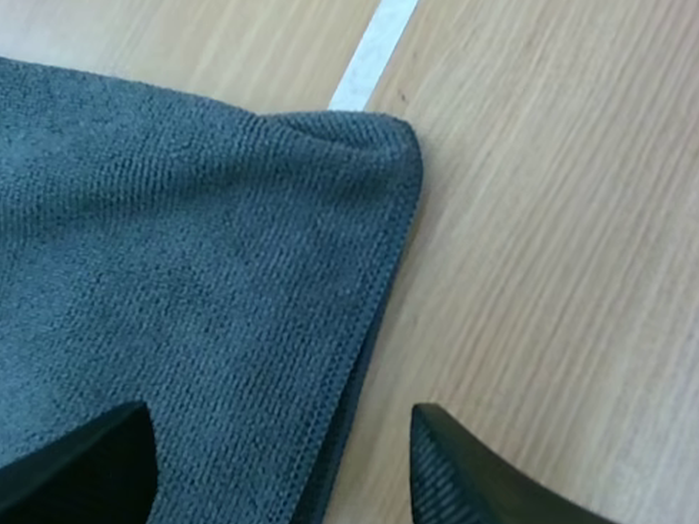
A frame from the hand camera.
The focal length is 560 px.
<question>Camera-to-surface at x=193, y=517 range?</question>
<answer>approx. 0.147 meters</answer>
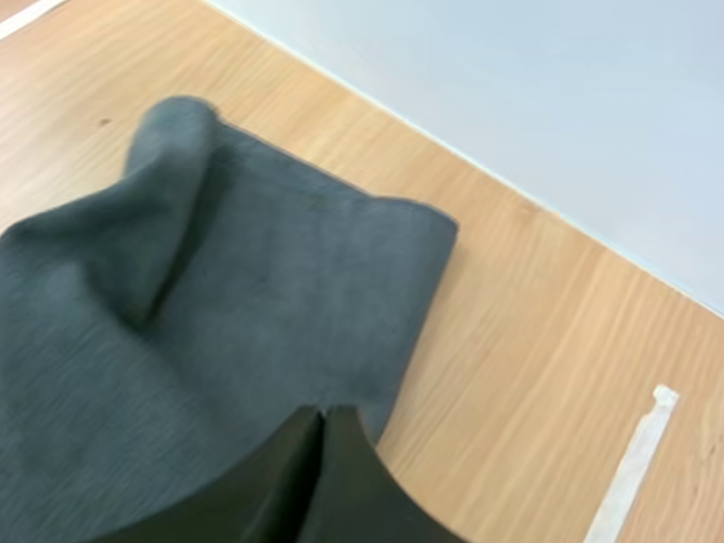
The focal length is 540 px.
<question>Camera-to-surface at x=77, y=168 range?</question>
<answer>approx. 0.304 meters</answer>
